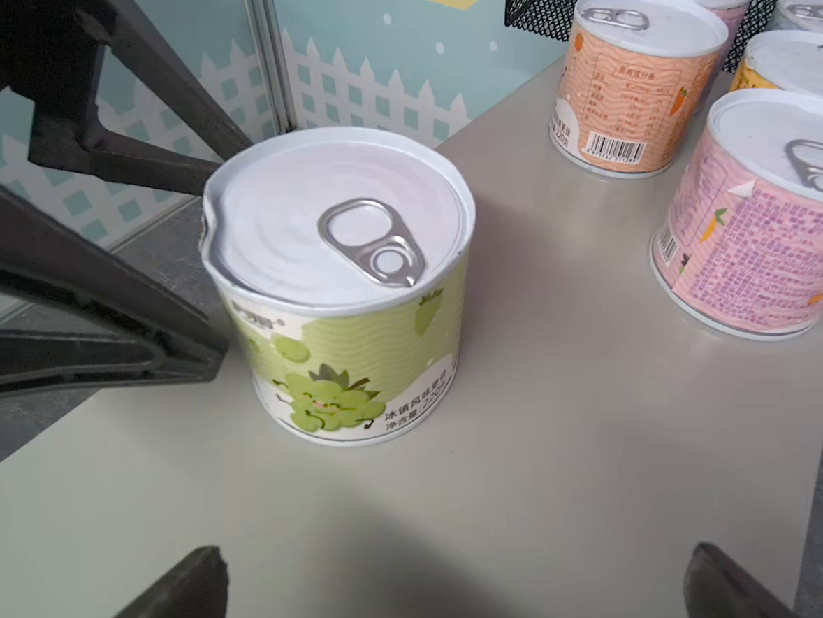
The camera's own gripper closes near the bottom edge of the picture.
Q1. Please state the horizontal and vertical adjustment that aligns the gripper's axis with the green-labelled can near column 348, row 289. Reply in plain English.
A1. To center the green-labelled can near column 348, row 289 on the tool axis, the gripper moves 2.4 cm to the left and 4.1 cm up.

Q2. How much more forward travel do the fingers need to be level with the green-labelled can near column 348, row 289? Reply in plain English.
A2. Ignoring sideways offset, the green-labelled can near column 348, row 289 is ahead of the fingertips along the gripper's pointing direction by 4.2 cm.

